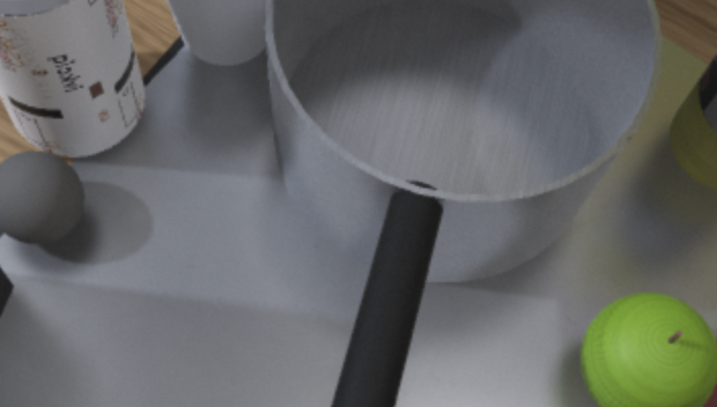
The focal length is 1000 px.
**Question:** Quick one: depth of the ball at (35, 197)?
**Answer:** It's about 0.44 metres away.

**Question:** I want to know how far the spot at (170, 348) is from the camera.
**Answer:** Maybe 0.46 metres.

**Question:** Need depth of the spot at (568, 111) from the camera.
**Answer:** The depth is 0.52 metres.

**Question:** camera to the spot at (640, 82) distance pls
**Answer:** I'd say 0.44 metres.

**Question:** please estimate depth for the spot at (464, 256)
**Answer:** It's roughly 0.45 metres from the lens.

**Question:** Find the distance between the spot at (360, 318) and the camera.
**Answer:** Close to 0.36 metres.

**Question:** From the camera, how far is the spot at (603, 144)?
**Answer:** 0.49 metres, roughly.

